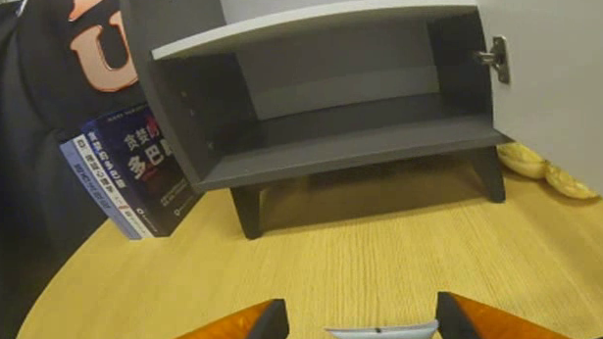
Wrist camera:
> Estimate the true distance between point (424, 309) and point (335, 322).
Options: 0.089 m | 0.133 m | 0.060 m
0.089 m
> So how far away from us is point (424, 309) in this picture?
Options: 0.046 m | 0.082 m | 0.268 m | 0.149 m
0.268 m
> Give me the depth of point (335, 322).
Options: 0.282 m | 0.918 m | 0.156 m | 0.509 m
0.282 m
